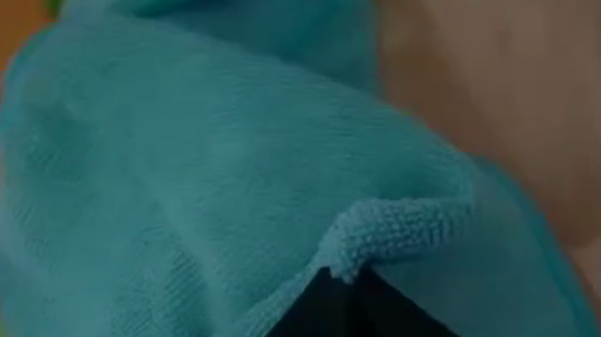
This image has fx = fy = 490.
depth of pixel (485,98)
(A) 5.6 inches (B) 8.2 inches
(A) 5.6 inches
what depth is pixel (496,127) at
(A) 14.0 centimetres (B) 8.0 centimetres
(A) 14.0 centimetres
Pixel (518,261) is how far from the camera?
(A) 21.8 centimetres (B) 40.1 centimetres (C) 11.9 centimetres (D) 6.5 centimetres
(C) 11.9 centimetres
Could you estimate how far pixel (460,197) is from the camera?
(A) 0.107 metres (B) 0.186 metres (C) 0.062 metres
(A) 0.107 metres
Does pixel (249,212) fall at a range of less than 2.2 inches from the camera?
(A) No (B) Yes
(A) No
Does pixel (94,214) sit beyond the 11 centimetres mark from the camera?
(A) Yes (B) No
(A) Yes
